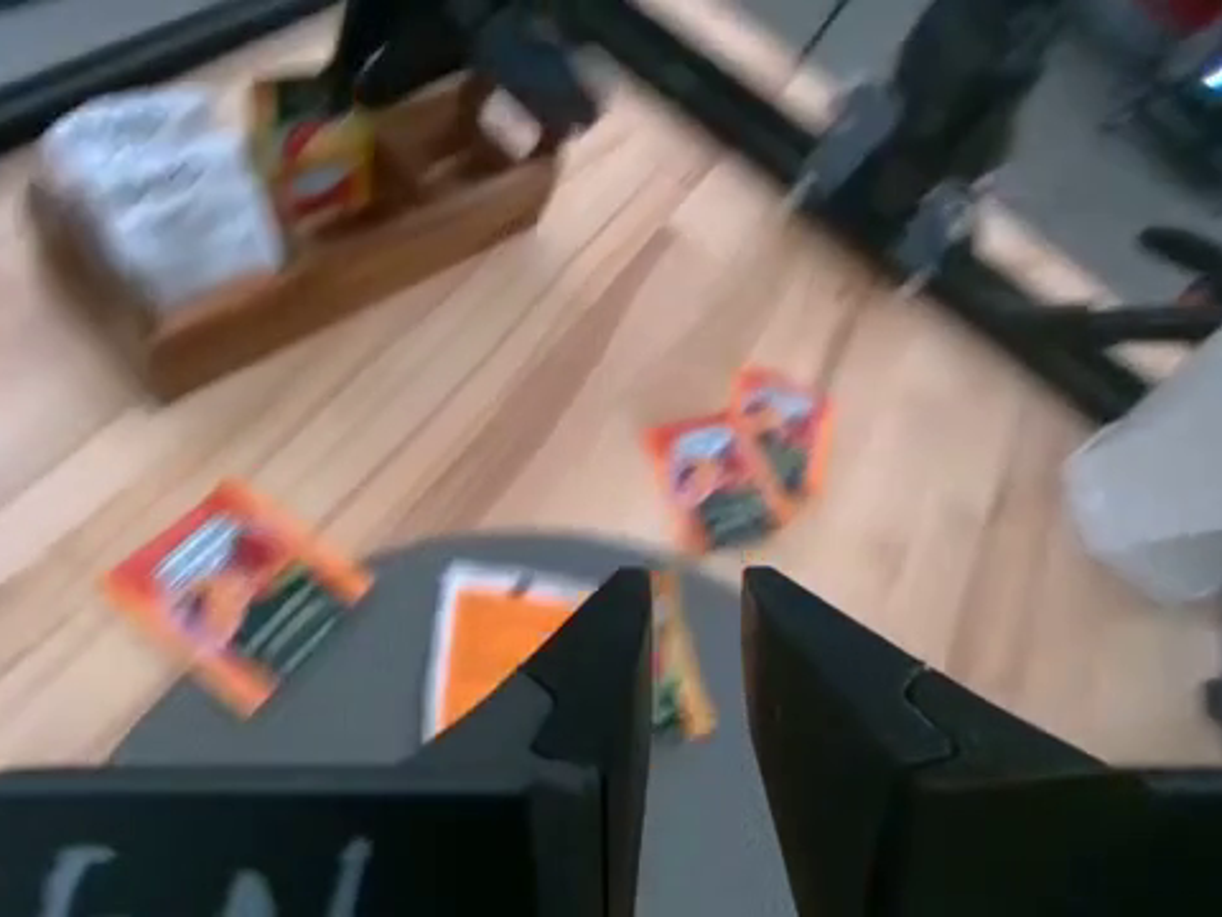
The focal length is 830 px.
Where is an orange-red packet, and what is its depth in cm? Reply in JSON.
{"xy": [238, 589], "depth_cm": 31.7}
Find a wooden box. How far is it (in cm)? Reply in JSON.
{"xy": [462, 194], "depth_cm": 41.1}
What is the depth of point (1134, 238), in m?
2.892
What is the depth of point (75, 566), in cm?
30.2
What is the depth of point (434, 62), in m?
0.356
